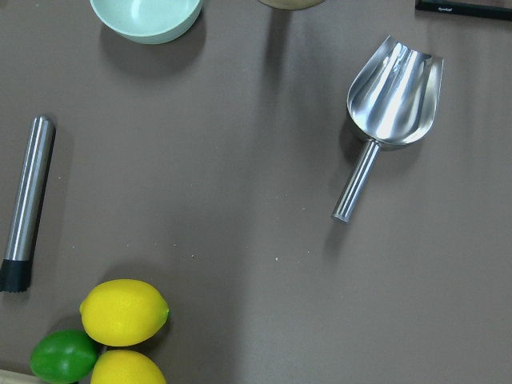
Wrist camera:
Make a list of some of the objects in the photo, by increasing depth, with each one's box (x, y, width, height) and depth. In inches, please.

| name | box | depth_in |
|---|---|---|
| yellow lemon | [80, 279, 90, 67] | 14.5 |
| green lime | [30, 330, 70, 54] | 14.7 |
| metal muddler | [0, 115, 55, 177] | 16.3 |
| metal ice scoop | [332, 36, 111, 186] | 16.6 |
| light green bowl | [90, 0, 112, 44] | 18.3 |

